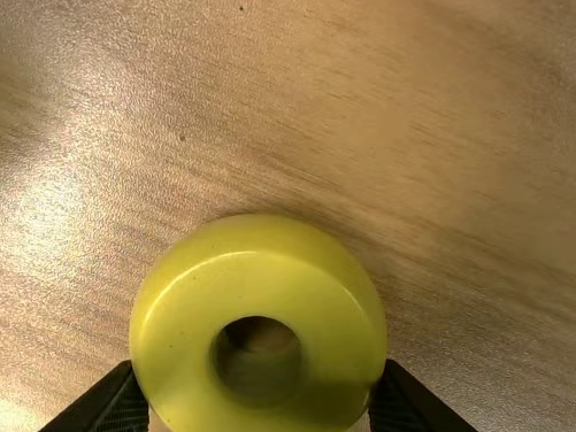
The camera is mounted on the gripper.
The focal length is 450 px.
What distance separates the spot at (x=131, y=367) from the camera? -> About 0.085 m from the camera.
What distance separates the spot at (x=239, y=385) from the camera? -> About 0.087 m from the camera.
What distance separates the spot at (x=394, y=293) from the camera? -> About 0.097 m from the camera.
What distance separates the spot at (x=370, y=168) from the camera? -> About 0.091 m from the camera.
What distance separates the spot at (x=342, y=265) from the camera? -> About 0.080 m from the camera.
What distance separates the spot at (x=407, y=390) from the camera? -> About 0.078 m from the camera.
